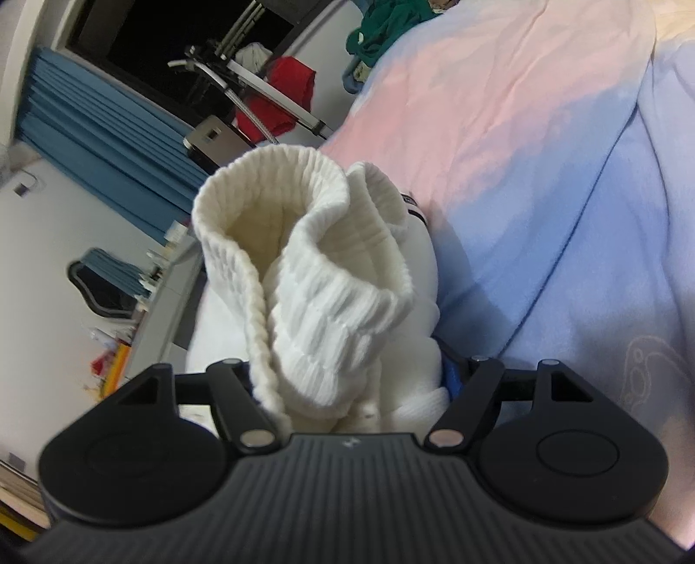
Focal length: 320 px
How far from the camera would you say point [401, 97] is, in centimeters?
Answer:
39.5 cm.
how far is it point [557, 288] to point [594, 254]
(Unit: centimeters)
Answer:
2.7 cm.
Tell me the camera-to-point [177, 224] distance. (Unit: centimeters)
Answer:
181.6 cm.
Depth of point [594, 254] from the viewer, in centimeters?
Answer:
13.1 cm.
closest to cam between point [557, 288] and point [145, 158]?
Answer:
Point [557, 288].
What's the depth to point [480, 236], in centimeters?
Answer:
20.2 cm.
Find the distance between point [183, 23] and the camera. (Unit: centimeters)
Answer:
130.6 cm.
